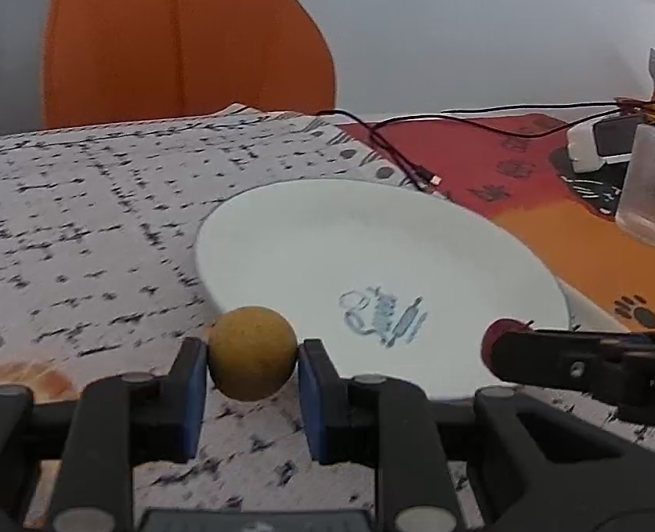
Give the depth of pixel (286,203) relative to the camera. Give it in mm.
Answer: roughly 364 mm
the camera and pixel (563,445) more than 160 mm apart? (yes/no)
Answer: no
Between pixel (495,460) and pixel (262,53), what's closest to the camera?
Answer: pixel (495,460)
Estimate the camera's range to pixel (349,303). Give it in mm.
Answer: roughly 331 mm
